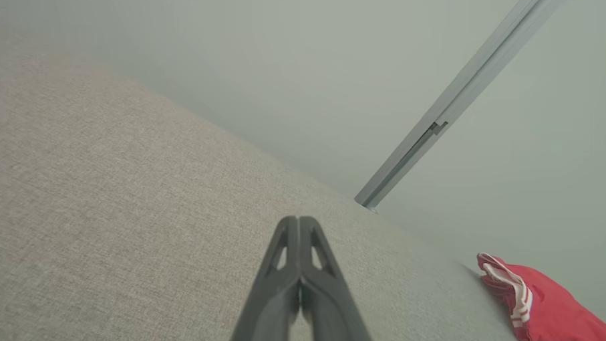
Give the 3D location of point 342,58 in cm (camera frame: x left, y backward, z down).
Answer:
(-7.7, -66.4, -21.8)

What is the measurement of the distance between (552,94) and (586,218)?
14.78 inches

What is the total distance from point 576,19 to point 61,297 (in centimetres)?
87.4

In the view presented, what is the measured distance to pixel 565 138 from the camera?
28.85 inches

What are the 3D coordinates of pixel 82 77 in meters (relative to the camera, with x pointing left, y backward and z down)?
(0.229, -0.345, -0.097)

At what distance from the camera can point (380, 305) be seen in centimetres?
28.4

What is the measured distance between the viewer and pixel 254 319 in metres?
0.064

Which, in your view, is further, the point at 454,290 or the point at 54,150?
the point at 454,290

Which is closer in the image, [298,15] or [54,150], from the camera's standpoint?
[54,150]

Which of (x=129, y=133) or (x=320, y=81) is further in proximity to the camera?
(x=320, y=81)

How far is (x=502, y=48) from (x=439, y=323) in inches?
22.93

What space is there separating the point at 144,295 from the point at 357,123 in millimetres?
607

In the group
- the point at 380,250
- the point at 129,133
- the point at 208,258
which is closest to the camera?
the point at 208,258

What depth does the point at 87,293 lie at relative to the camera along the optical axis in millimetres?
164

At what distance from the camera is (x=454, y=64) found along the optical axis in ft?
2.188

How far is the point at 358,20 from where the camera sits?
0.635m

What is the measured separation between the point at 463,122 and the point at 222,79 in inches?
20.49

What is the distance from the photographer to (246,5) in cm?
62.4

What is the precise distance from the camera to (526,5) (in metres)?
0.618

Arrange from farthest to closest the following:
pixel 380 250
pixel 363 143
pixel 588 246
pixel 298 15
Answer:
1. pixel 588 246
2. pixel 363 143
3. pixel 298 15
4. pixel 380 250

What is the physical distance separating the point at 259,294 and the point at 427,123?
2.358 feet

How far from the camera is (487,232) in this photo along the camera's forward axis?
0.845 meters

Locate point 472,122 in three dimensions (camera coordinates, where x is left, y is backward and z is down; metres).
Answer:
(-0.369, -0.725, -0.106)
